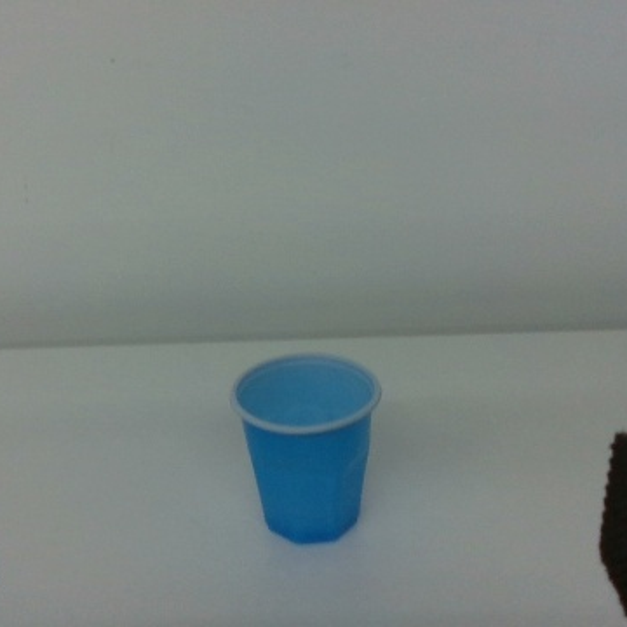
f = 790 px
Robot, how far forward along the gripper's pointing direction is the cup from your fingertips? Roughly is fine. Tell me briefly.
About 203 millimeters.
